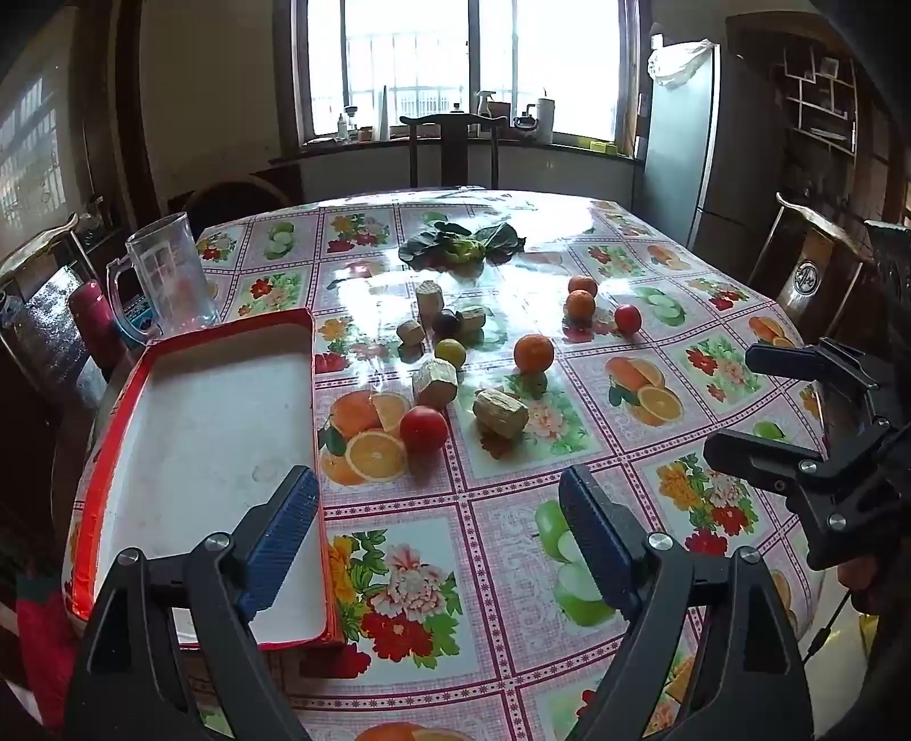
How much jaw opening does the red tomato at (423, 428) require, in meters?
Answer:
about 0.03 m
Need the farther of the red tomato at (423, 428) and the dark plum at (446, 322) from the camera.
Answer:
the dark plum
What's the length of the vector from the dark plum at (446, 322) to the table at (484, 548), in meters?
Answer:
about 0.21 m
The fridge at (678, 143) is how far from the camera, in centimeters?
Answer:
about 107 cm
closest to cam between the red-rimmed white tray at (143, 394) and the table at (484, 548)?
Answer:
the table
